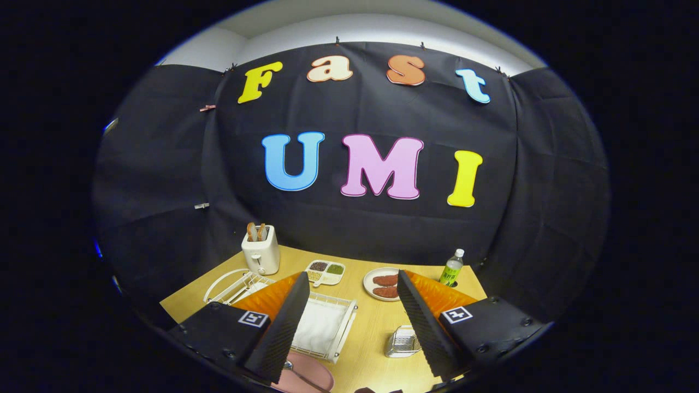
<question>Depth-wise, the wooden table at x=372, y=333 or the white toaster at x=261, y=252: which comes first?
1. the white toaster
2. the wooden table</question>
<answer>2</answer>
<question>Estimate the distance between the camera and the green-labelled bottle at x=452, y=268.
1. 84 centimeters
2. 143 centimeters
3. 50 centimeters</question>
<answer>3</answer>
<question>Looking at this photo, what's the depth of pixel x=323, y=276?
1. 12 centimeters
2. 63 centimeters
3. 36 centimeters
4. 20 centimeters</question>
<answer>2</answer>
<question>depth from camera for pixel x=326, y=212
1. 84 centimeters
2. 40 centimeters</question>
<answer>1</answer>
<question>how far the green-labelled bottle at x=452, y=268 from the white toaster at x=261, y=252
1. 67 centimeters
2. 102 centimeters</question>
<answer>1</answer>
